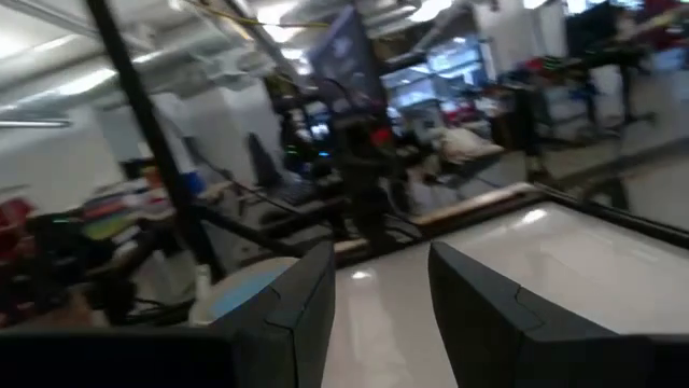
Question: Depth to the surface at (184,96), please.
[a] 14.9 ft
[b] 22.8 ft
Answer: [a]

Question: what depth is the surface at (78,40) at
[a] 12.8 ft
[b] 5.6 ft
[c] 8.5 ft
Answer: [a]

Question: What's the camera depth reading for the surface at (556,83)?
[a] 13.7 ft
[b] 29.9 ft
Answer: [a]

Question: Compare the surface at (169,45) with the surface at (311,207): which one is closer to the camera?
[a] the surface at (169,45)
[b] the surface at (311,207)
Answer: [b]

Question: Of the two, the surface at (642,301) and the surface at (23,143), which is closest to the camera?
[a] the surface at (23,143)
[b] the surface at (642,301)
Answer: [b]

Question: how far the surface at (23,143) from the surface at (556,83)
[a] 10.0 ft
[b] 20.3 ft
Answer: [b]

